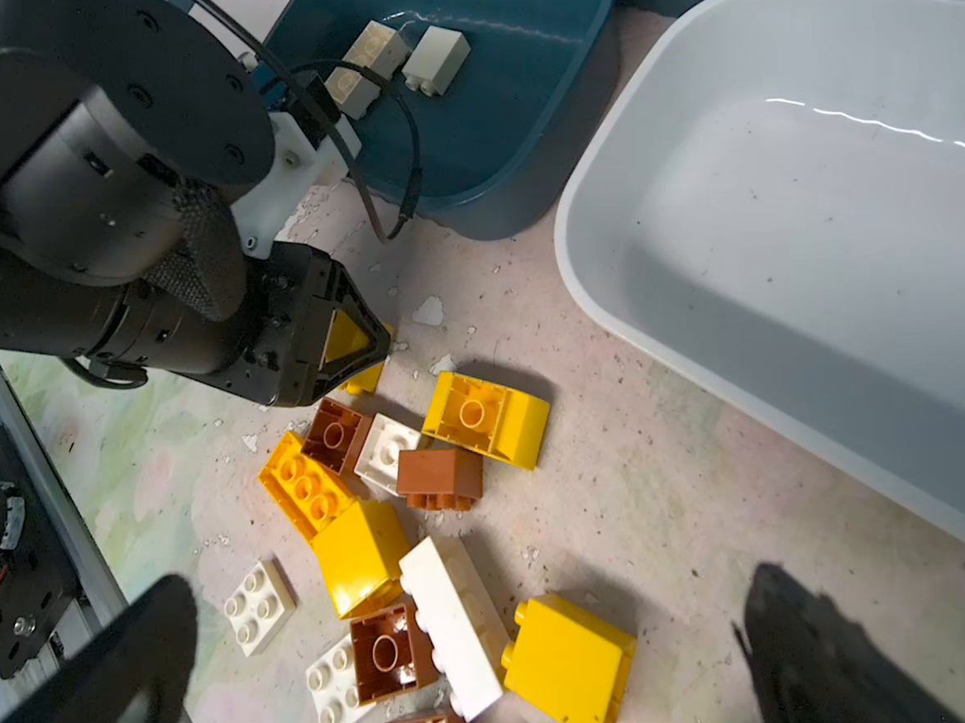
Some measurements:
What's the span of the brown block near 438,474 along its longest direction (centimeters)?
4.1
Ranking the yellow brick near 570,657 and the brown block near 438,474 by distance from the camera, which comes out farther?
brown block
